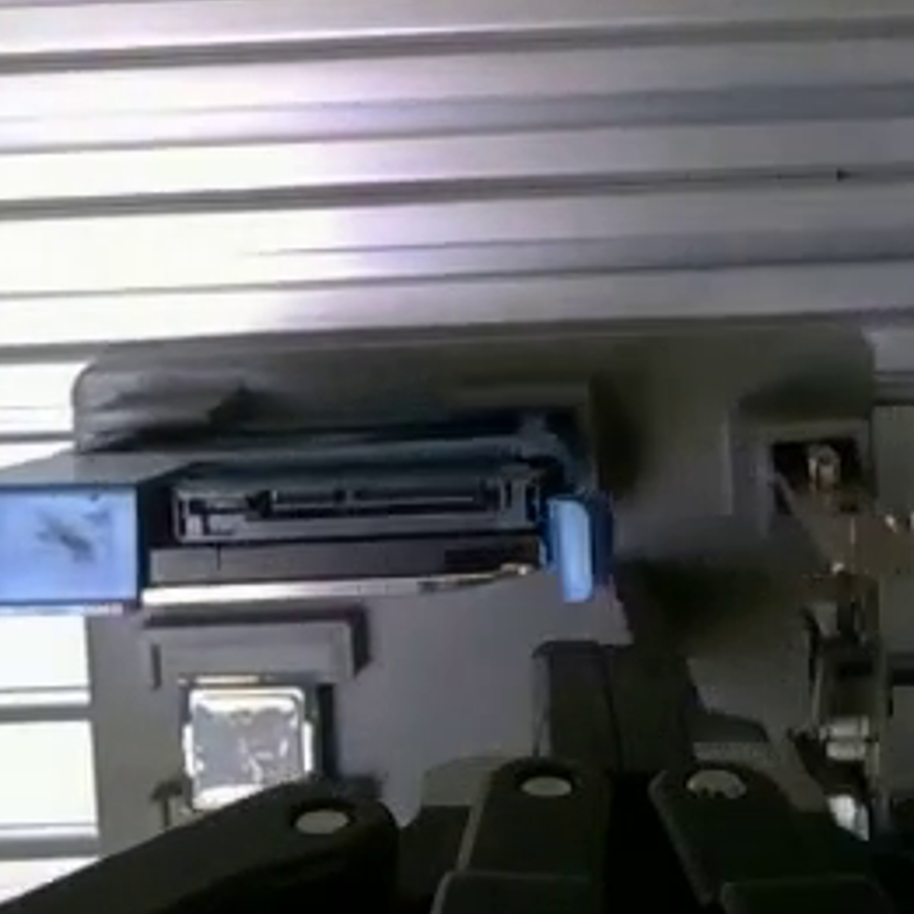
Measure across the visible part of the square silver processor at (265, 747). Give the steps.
Physical size ≈ 3.4 cm
Edges: (183, 747), (313, 747)
Apparent size = 313 − 183 = 130 px
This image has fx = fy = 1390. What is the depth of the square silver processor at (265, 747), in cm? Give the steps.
Depth = focal length × physical size / apparent size = 1390 × 3.4 / 130 = 36.4 cm
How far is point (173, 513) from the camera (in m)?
0.228
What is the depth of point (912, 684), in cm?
38.4
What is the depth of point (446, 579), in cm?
23.0
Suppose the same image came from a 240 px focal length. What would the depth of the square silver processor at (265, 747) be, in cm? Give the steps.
Depth = focal length × physical size / apparent size = 240 × 3.4 / 130 = 6.3 cm
